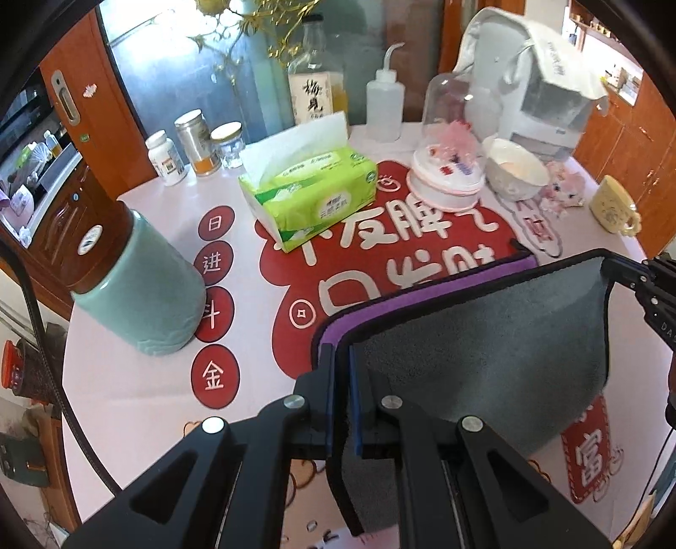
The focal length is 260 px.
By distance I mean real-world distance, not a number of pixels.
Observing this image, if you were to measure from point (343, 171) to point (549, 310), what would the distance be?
9.54 inches

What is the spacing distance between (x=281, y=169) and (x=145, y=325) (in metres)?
0.201

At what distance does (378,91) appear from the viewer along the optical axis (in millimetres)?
322

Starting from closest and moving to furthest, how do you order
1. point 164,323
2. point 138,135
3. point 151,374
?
1. point 164,323
2. point 151,374
3. point 138,135

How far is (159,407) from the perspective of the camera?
0.203 meters

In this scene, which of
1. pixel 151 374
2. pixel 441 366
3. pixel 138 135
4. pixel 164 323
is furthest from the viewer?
pixel 138 135

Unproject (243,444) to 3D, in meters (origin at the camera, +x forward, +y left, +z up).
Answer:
(0.063, 0.027, -0.047)

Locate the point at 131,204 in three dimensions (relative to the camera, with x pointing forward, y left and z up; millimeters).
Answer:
(377, 407, 163)

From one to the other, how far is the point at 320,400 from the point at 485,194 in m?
0.380

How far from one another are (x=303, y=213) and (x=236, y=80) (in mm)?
346

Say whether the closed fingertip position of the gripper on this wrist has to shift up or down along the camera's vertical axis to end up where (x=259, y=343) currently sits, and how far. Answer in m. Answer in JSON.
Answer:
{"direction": "down", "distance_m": 0.020}

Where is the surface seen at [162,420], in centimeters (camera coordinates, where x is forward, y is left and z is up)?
(19.6, 17.9, -13.8)

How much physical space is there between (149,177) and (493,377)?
0.644 m

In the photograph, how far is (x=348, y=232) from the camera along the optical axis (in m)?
0.297

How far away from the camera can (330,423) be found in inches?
2.87

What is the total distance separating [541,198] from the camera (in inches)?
12.07

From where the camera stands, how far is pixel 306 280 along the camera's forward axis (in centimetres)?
26.8

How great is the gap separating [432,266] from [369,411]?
0.223 metres

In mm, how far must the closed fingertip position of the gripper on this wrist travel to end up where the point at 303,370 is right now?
105

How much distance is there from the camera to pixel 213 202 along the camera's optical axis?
1.124 ft

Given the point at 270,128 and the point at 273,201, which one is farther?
the point at 270,128

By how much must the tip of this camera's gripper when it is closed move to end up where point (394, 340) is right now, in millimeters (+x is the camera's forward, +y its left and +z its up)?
(21, -35, 2)

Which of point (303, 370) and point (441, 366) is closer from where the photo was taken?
point (441, 366)

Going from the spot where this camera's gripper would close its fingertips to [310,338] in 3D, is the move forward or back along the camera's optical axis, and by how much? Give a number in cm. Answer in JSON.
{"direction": "forward", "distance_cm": 10.7}

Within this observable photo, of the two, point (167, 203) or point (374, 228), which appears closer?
point (374, 228)

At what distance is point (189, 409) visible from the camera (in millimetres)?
204

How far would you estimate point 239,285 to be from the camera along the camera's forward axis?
269 mm
